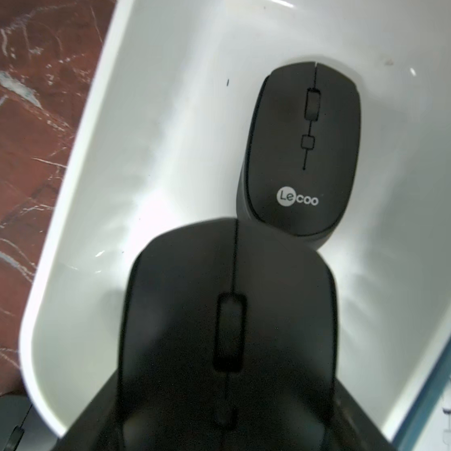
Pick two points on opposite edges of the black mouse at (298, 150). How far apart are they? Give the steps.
Real size ≈ 5.8 cm
Opposite edges: (248, 139), (356, 163)
Apparent size = √((356 - 248)² + (163 - 139)²) = 111 px
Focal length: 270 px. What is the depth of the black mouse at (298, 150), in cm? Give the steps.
Depth = focal length × real size / apparent size = 270 × 5.8 / 111 = 14.1 cm
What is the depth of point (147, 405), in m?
0.067
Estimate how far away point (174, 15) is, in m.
0.131
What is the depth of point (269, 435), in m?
0.066
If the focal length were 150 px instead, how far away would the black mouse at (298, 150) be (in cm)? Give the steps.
Depth = focal length × real size / apparent size = 150 × 5.8 / 111 = 7.8 cm
